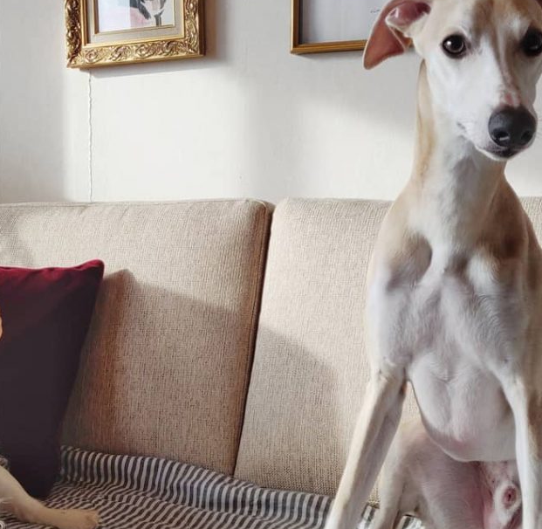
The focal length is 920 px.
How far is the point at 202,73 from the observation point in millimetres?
2261

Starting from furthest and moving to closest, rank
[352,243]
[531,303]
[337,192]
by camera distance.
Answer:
[337,192], [352,243], [531,303]

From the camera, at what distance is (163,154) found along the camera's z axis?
2.33 m

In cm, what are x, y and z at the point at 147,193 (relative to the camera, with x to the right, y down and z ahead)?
(-32, -18, 236)

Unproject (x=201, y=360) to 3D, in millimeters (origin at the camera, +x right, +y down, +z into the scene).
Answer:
(-141, 192, 1834)

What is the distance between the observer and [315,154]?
216 centimetres

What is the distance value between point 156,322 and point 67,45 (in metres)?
0.89

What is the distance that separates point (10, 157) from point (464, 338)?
65.4 inches

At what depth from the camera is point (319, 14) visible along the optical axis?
2.11 meters

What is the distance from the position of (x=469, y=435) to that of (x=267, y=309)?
62cm

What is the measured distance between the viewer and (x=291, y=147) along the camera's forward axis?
7.16ft

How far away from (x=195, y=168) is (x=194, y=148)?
5cm

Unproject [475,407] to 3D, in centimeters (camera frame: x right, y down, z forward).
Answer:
(28, 20, 127)

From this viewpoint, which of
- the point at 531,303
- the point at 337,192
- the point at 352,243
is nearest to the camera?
the point at 531,303

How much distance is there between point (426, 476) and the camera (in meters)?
1.45

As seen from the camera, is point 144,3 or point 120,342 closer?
point 120,342

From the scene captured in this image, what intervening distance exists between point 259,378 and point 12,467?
0.51 meters

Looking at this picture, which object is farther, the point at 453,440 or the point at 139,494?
the point at 139,494

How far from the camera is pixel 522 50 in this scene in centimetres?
113

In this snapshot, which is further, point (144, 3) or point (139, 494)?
point (144, 3)

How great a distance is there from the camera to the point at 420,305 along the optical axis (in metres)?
1.25

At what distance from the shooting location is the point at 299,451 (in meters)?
1.72

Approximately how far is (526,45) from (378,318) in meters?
0.40
